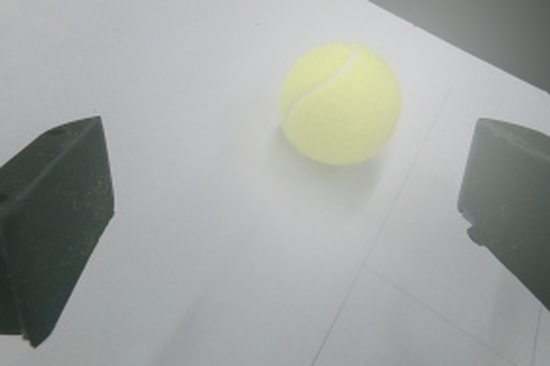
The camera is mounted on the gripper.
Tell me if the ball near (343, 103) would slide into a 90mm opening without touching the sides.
Yep
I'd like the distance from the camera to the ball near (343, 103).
203mm
